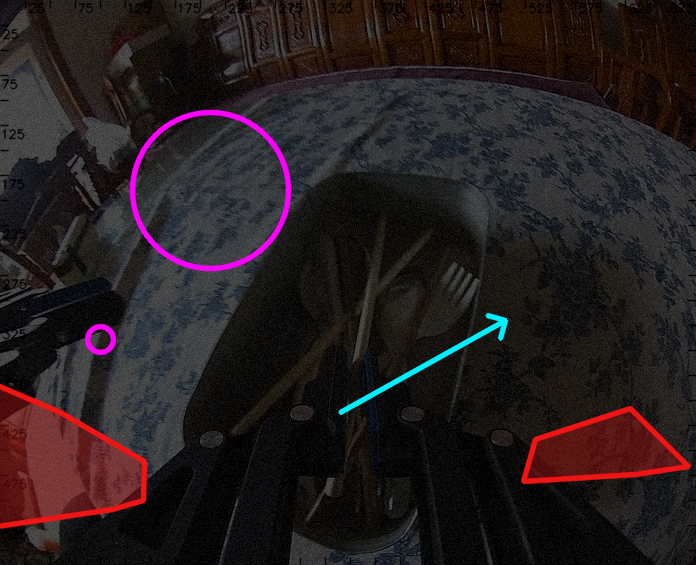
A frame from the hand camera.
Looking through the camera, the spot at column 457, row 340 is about sixteen centimetres away.
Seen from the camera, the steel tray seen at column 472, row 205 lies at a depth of seventeen centimetres.
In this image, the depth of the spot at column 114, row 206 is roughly fifty-two centimetres.
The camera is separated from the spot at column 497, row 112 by thirty-two centimetres.
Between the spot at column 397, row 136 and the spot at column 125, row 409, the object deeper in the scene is the spot at column 397, row 136.
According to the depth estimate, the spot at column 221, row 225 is thirty centimetres from the camera.
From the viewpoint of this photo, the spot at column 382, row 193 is twenty centimetres away.
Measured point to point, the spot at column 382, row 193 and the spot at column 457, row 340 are eleven centimetres apart.
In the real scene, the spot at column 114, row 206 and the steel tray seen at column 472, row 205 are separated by seventy-six centimetres, point to point.
